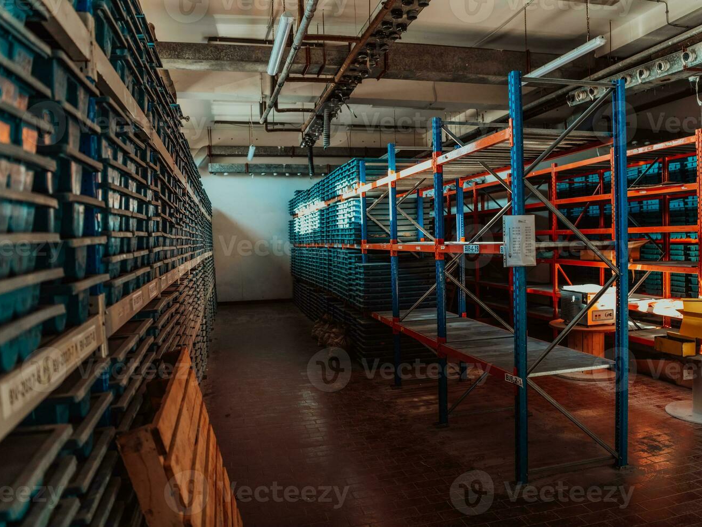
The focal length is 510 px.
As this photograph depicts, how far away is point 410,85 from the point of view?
11137 millimetres

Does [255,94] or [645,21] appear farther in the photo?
[255,94]

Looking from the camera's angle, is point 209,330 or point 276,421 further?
point 209,330

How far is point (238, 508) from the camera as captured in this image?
388cm

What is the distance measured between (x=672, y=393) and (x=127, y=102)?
276 inches

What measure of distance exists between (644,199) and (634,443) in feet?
19.0

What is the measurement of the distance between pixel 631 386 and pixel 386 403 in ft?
11.1

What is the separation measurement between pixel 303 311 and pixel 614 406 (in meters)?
10.1

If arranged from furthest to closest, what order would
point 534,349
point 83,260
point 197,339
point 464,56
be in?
point 464,56, point 197,339, point 534,349, point 83,260

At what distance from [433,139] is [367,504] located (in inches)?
154

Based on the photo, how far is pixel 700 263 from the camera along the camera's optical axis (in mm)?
6352

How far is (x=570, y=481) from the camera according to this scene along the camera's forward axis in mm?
4320

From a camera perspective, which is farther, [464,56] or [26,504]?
[464,56]

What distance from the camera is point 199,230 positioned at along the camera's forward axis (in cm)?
906

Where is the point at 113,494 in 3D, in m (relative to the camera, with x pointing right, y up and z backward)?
(-0.84, -0.81, -1.83)

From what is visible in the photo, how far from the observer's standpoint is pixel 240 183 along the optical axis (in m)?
17.3

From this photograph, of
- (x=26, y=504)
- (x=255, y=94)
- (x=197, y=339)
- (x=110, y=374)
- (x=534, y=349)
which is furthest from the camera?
(x=255, y=94)

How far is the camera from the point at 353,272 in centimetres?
925

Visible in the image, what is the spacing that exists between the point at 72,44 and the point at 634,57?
314 inches

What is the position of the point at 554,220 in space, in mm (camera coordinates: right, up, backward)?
(3839, 818, -9536)

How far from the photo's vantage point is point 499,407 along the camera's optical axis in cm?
627

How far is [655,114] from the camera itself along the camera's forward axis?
1189 centimetres

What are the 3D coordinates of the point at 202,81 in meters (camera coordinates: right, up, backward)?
(-2.91, 3.57, -10.11)
